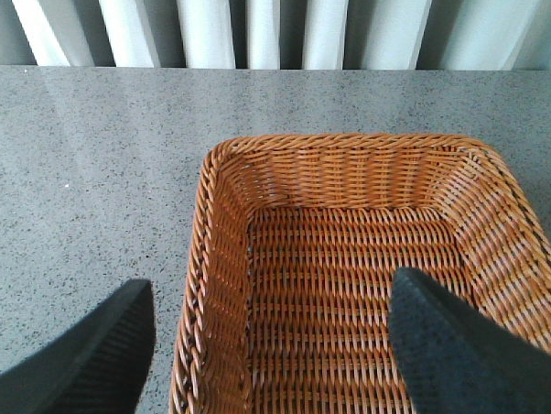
Does the spot at (15, 56) fall at a range of less than 120 cm from the camera?
A) No
B) Yes
Answer: B
Camera distance of the spot at (366, 32)?
A) 26 cm
B) 55 cm
Answer: B
Straight-line distance, the spot at (48, 383) to the spot at (184, 211)?
A) 100 cm
B) 20 cm
C) 34 cm
D) 59 cm
Answer: C
ok so the spot at (489, 190) and the spot at (110, 161), which one is further away from the camera in this shot
A) the spot at (489, 190)
B) the spot at (110, 161)
Answer: B
closer to camera: the spot at (184, 211) or the spot at (48, 383)?
A) the spot at (48, 383)
B) the spot at (184, 211)
Answer: A
Range to the spot at (71, 5)?
A) 102 cm
B) 51 cm
Answer: B
